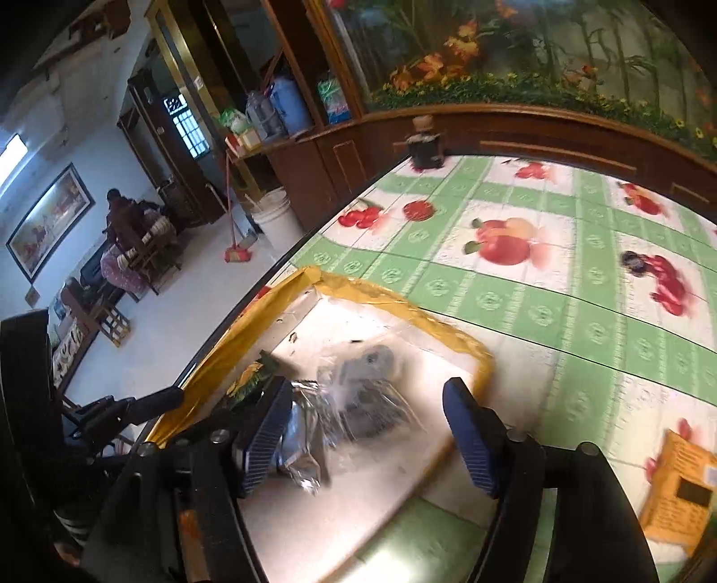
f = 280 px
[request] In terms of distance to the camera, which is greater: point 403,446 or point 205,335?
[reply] Point 205,335.
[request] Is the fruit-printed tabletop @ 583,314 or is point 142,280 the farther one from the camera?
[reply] Point 142,280.
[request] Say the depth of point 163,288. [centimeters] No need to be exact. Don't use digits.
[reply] Two hundred forty-one centimetres.
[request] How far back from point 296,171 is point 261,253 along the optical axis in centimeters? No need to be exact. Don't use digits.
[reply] Sixty-seven centimetres.
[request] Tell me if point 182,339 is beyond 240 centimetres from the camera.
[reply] No.
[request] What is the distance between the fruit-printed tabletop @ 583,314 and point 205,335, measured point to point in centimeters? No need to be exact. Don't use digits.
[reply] One hundred ninety centimetres.
